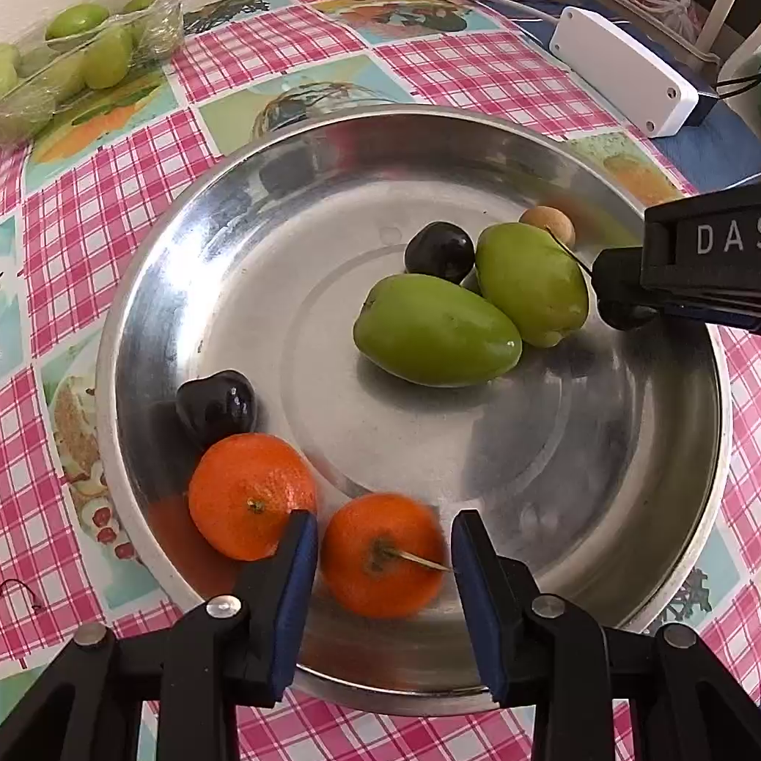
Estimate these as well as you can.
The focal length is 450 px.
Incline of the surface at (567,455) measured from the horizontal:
1°
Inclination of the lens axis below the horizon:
71°
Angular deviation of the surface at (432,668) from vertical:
28°
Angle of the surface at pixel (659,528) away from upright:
25°
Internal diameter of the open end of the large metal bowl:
0.218 m
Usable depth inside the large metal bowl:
0.031 m
